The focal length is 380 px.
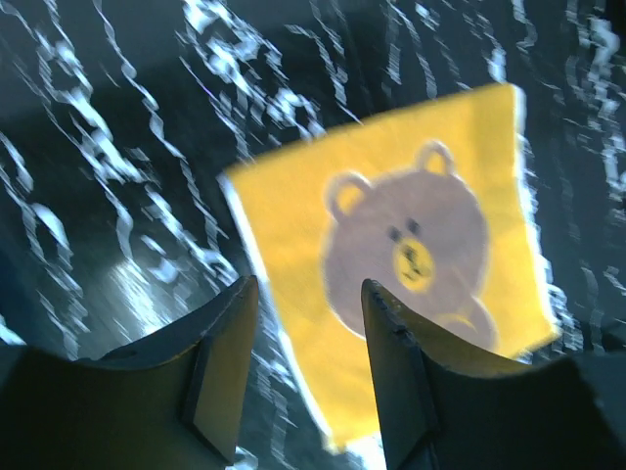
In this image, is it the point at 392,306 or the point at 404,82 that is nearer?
the point at 392,306

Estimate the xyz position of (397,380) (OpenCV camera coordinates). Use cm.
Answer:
(1.9, 3.3, 8.9)

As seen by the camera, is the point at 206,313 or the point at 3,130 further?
the point at 3,130

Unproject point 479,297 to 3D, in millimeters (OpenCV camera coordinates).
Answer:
(149, 53, 342)

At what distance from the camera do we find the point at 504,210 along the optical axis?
0.340 meters

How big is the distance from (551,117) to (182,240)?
0.344 metres

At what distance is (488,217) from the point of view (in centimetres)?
33.7

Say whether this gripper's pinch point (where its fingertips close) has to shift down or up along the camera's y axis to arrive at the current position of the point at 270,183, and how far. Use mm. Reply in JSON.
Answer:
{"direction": "up", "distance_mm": 60}

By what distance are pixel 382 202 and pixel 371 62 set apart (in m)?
0.110

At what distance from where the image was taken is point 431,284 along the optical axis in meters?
0.325

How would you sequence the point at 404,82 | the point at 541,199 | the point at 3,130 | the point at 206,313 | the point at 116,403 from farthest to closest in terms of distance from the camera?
the point at 541,199 → the point at 404,82 → the point at 3,130 → the point at 206,313 → the point at 116,403

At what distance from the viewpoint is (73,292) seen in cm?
25.8

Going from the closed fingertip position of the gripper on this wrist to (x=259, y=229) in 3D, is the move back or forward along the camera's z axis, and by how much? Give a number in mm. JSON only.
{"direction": "forward", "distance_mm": 132}

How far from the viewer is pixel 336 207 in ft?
0.962

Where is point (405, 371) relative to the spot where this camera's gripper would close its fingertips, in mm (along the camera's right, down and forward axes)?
(21, 9, -68)

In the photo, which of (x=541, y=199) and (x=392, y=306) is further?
(x=541, y=199)

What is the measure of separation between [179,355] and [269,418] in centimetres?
27.0

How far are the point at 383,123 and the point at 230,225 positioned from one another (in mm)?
143

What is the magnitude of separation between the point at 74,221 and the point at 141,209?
43 mm

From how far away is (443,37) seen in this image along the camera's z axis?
1.020 feet

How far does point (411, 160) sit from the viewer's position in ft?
0.998

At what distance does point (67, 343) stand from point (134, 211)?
0.102 metres

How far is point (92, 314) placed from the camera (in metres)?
0.263

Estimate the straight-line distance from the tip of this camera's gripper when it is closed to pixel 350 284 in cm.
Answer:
16.0

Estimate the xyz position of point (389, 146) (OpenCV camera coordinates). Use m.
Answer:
(0.058, -0.071, 0.295)

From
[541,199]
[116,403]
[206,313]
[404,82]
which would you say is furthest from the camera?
[541,199]

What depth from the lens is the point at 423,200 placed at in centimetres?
31.4
